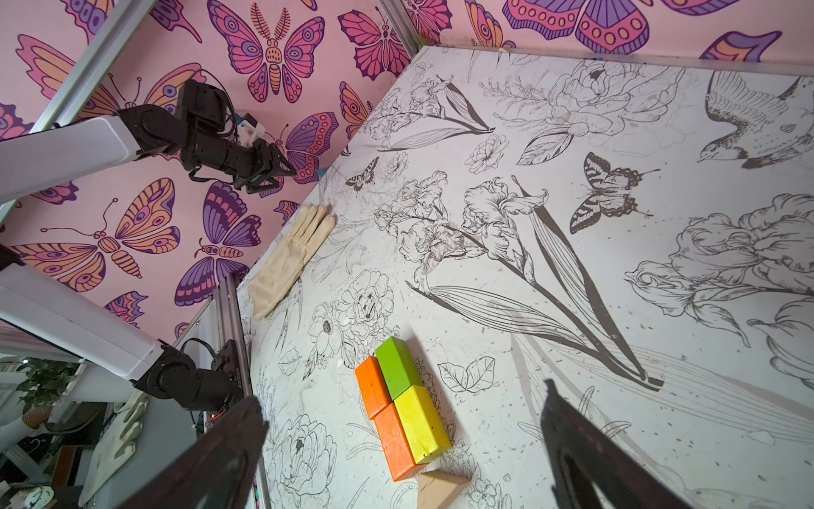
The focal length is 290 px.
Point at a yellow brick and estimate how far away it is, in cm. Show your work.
Position in the image: (425, 432)
Edge pixels: (404, 431), (438, 416)
Size in the image = √((438 - 404)² + (431 - 416)²) = 37 px
True size ≈ 3.8 cm
Distance = focal length · true size / size in the image = 290 · 3.8 / 37 = 29.8 cm
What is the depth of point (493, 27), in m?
0.507
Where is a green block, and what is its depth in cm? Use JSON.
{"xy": [400, 372], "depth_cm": 32.4}
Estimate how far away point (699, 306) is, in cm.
22.9
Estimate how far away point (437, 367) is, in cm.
33.3
